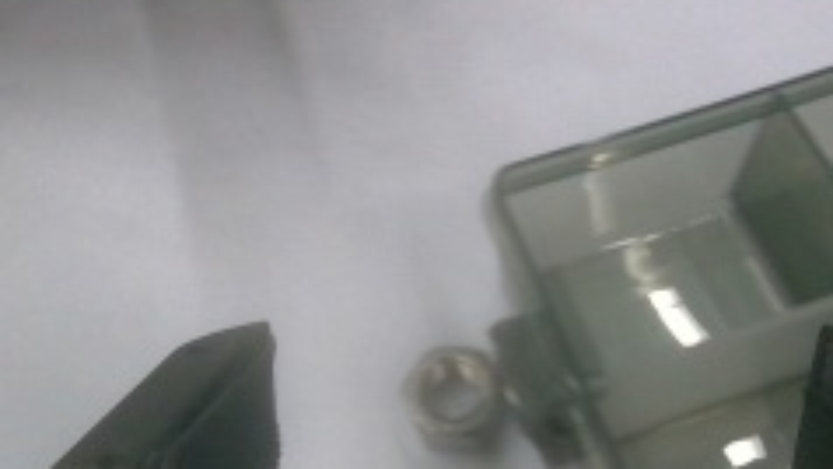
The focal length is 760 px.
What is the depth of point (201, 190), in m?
0.208
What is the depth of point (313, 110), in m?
0.218
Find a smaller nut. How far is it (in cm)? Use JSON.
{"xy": [453, 390], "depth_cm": 17.0}
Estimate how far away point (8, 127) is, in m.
0.224
